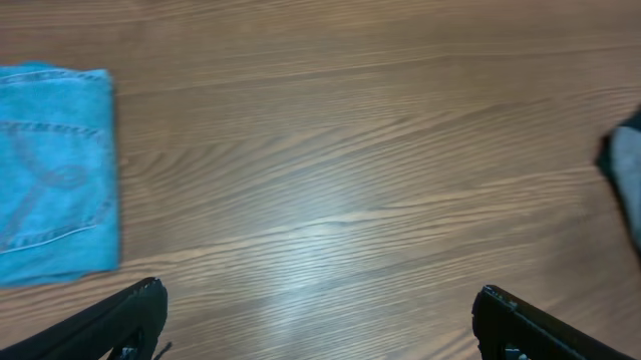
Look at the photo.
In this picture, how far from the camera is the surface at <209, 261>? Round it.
0.36 m
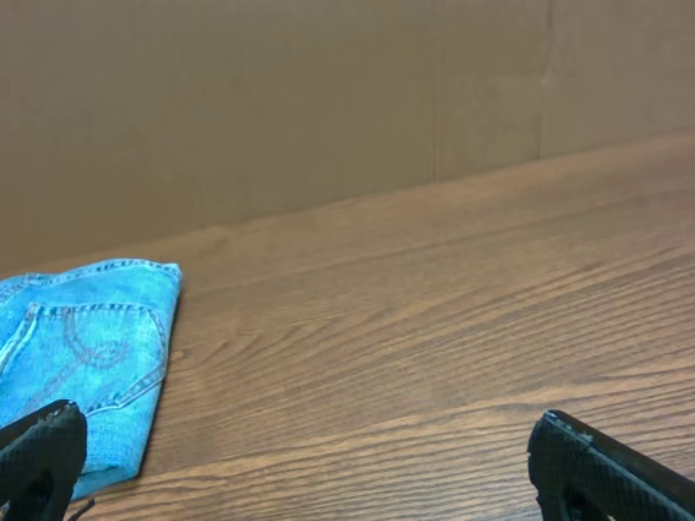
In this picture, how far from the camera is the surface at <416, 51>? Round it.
0.55 m
